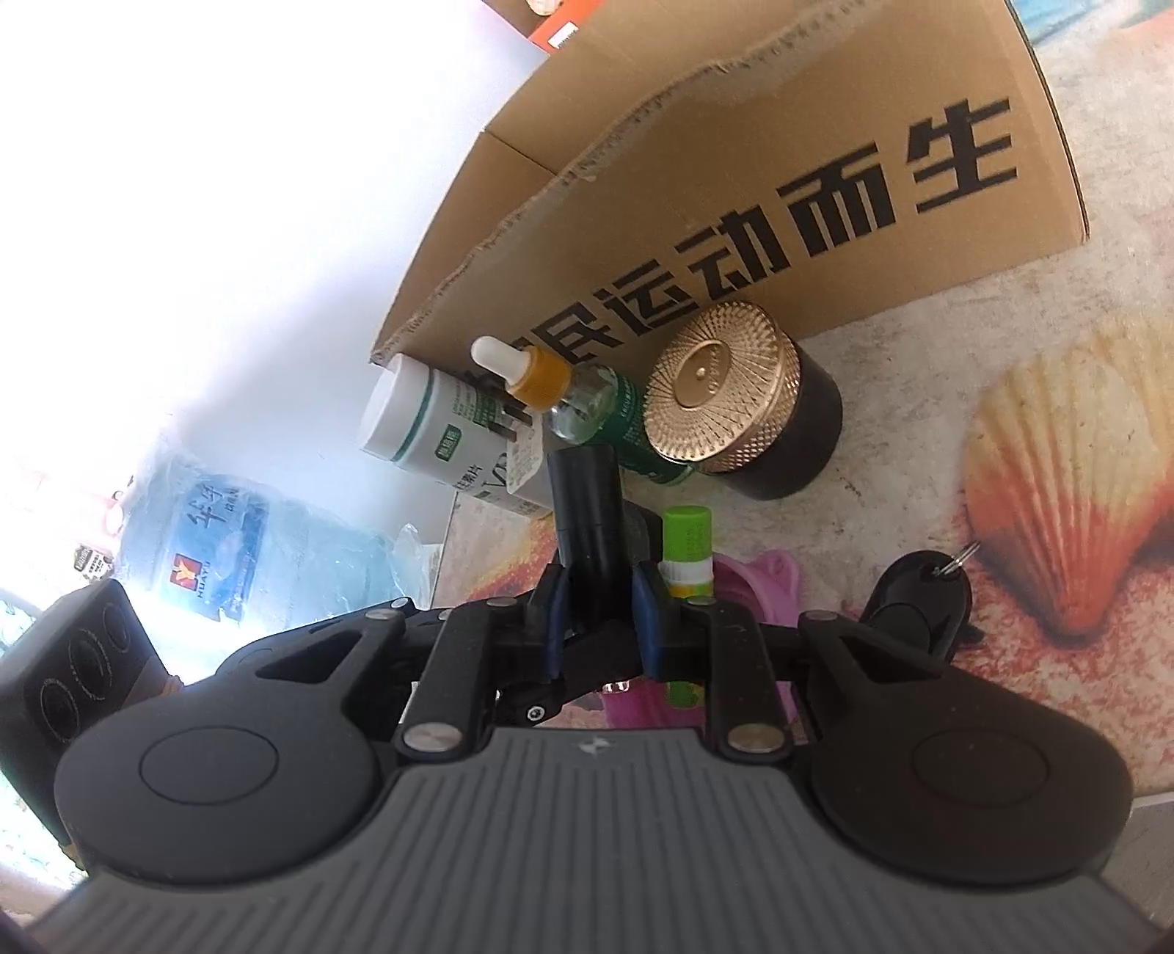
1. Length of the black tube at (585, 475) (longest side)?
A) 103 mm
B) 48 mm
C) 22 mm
B
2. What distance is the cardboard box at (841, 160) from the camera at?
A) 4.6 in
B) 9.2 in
A
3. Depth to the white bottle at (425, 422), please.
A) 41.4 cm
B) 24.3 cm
B
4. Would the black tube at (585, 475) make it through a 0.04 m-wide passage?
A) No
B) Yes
B
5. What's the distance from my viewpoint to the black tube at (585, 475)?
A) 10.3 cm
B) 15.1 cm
B
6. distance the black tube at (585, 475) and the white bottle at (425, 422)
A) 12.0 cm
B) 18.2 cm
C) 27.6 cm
A
